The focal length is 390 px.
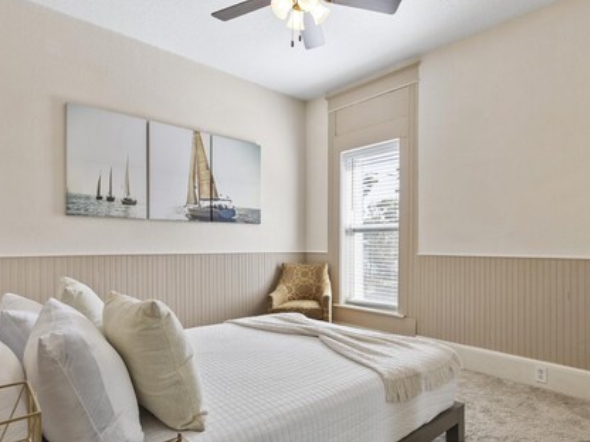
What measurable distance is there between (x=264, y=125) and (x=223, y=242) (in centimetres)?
143

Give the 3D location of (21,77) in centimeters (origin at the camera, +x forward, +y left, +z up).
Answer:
(309, 198, 104)

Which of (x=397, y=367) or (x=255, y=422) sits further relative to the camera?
(x=397, y=367)

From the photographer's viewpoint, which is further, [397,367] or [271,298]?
[271,298]

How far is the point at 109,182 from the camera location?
11.2 feet

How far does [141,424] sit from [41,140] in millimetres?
2660

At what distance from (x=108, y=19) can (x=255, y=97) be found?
1570 millimetres

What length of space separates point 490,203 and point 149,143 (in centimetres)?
298

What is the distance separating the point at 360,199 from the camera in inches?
170

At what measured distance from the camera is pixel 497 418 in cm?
220

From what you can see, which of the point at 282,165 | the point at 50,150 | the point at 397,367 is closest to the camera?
the point at 397,367

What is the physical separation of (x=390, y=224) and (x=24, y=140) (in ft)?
10.4

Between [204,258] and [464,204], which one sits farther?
[204,258]

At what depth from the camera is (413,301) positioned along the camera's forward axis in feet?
12.0

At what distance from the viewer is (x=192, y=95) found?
3955mm

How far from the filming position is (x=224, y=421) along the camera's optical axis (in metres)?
1.26

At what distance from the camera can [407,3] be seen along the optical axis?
294 cm

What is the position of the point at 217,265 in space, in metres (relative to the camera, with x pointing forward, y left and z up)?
(4.06, 0.78, -0.47)

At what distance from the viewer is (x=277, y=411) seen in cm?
130

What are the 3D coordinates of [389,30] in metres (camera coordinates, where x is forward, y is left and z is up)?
(3.30, -0.80, 1.58)

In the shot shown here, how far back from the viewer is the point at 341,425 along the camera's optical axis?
140 centimetres

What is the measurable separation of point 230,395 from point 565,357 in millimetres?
2465

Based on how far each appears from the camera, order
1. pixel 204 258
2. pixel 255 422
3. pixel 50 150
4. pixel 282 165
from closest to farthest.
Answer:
1. pixel 255 422
2. pixel 50 150
3. pixel 204 258
4. pixel 282 165
